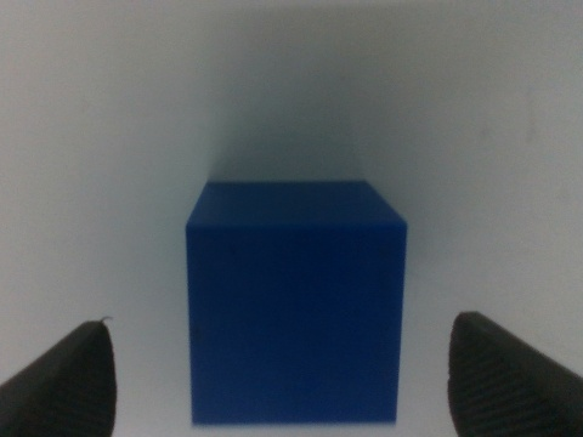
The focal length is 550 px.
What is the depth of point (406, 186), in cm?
16.8
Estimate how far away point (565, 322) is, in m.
0.179
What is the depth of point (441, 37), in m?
0.156
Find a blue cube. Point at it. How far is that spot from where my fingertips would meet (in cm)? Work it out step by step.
Where the fingertips would meet: at (280, 361), depth ≈ 11.9 cm
Blue cube: at (295, 243), depth ≈ 14.0 cm
Ahead = object depth - fingertip depth = 14.0 - 11.9 = 2.1 cm
Right of the fingertips ≈ 0.5 cm
Down from the fingertips ≈ -2.5 cm
Total distance = √(ahead² + right² + down²) = √(2.1² + 0.5² + (-2.5)²) = 3.3 cm
